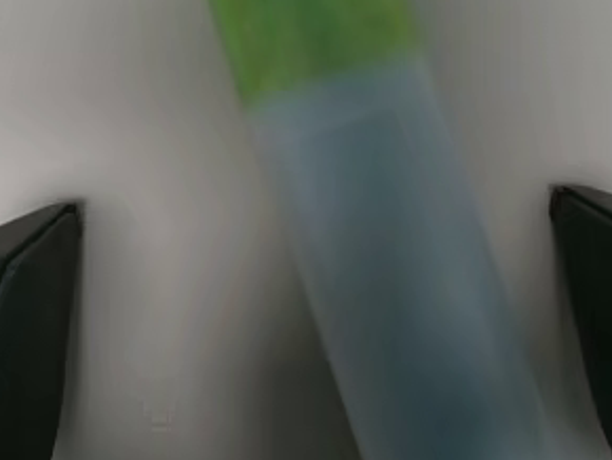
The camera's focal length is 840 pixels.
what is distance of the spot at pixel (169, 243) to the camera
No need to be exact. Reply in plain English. Seen from the camera, the spot at pixel (169, 243) lies at a depth of 12 centimeters.
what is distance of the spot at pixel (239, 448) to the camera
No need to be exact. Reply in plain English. Seen from the camera, the spot at pixel (239, 448) lies at a depth of 12 centimeters.
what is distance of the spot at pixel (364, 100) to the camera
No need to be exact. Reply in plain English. Seen from the camera, the spot at pixel (364, 100) lies at a depth of 12 centimeters.
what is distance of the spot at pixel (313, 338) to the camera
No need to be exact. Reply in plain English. Seen from the camera, the spot at pixel (313, 338) lies at a depth of 12 centimeters.
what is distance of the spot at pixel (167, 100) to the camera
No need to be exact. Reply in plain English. Seen from the camera, the spot at pixel (167, 100) lies at a depth of 12 centimeters.
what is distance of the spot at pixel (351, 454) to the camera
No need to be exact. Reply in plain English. Seen from the camera, the spot at pixel (351, 454) lies at a depth of 12 centimeters.
